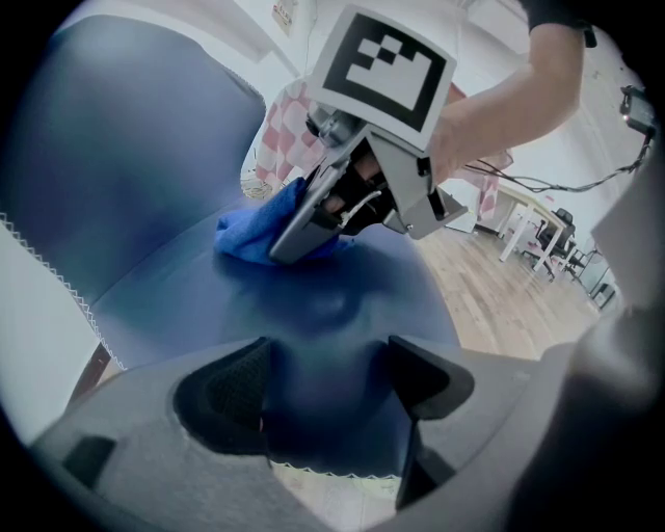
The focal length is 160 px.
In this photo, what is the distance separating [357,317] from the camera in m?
0.124

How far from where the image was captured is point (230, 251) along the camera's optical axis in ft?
0.468

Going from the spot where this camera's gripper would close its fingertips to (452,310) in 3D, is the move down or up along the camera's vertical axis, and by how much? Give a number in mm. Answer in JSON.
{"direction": "down", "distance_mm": 210}

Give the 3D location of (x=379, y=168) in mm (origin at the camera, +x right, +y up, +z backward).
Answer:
(34, 68, -99)

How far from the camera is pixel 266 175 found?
0.500 m

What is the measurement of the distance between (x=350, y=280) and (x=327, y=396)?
0.105m

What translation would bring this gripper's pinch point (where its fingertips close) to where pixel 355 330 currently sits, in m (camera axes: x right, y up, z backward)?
(0.010, 0.001, -0.005)

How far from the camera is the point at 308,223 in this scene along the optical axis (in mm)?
116

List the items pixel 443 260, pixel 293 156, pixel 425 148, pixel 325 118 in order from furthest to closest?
pixel 443 260
pixel 293 156
pixel 325 118
pixel 425 148

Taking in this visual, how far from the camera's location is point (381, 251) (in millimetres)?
207

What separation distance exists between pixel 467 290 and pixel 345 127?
1.251 m

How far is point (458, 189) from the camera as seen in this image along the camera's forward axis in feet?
6.134

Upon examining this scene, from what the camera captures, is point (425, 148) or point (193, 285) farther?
point (193, 285)

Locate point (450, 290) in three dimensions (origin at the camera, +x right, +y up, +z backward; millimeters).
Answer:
(760, -173, -860)

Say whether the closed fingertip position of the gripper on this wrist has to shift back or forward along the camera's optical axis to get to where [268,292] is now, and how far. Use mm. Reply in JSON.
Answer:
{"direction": "forward", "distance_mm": 23}

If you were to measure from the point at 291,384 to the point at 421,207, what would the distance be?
16.7 centimetres

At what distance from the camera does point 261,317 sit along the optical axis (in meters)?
0.114

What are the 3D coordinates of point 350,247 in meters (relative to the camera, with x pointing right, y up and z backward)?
(0.024, 0.021, -0.206)

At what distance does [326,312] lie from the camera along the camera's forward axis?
0.410 feet

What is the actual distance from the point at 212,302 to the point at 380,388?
0.146 metres

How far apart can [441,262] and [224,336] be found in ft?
4.573

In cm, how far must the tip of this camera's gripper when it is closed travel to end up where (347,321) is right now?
1.3

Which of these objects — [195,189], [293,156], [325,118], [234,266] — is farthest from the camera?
[293,156]

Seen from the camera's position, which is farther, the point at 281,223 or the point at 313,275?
the point at 313,275

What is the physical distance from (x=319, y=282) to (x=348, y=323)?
0.051m

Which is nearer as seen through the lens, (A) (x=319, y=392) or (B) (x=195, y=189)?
(A) (x=319, y=392)

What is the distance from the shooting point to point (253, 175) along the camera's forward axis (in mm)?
934
